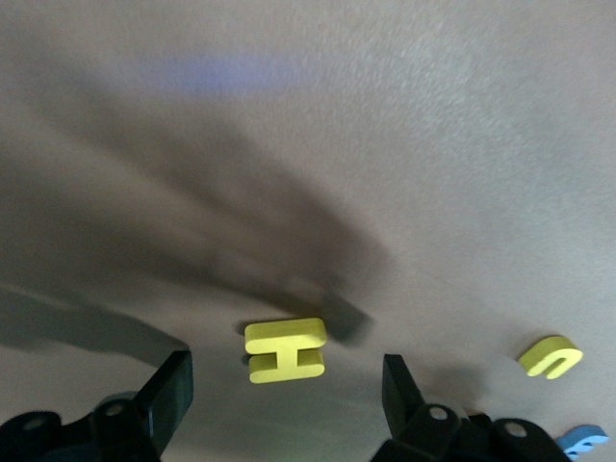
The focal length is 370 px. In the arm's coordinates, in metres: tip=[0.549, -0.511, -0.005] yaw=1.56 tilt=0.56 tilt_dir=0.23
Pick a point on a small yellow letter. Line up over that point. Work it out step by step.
Small yellow letter: at (283, 346)
Where the gripper would land: (287, 376)
Gap right in the image ≈ 0.000 m
Gap up in the image ≈ 0.027 m
Image right, in the arm's axes = (cos(yaw), sin(yaw)) = (cos(1.56), sin(1.56)) = (0.011, 1.000)
Image up, in the arm's axes = (-sin(yaw), cos(yaw)) = (-1.000, 0.011)
Move = gap right × image right + gap up × image up = 0.000 × (0.011, 1.000) + 0.027 × (-1.000, 0.011) = (-0.027, 0.000) m
Target = tip + move = (0.549, -0.511) + (-0.027, 0.000) = (0.522, -0.511) m
Length of the move = √((-0.027)² + 0.000²) = 0.027 m
Lined up already (within 0.02 m)? 0.027 ≥ 0.02, so no
